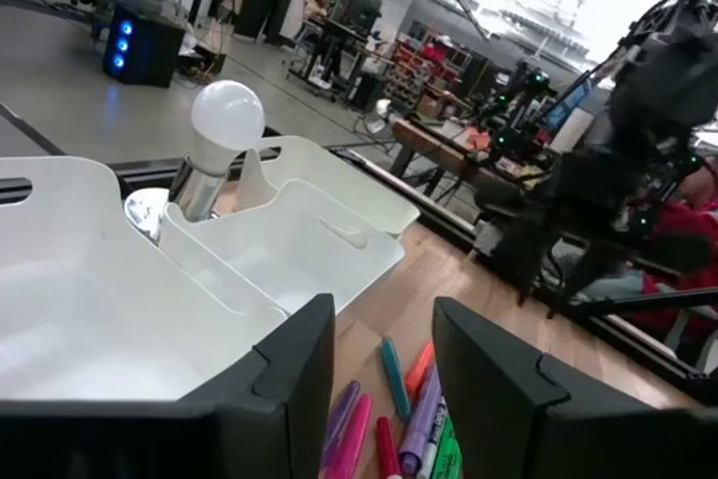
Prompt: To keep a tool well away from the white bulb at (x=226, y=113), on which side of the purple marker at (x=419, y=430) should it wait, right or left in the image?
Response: Right

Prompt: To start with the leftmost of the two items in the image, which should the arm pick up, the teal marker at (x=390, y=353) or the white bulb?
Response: The white bulb

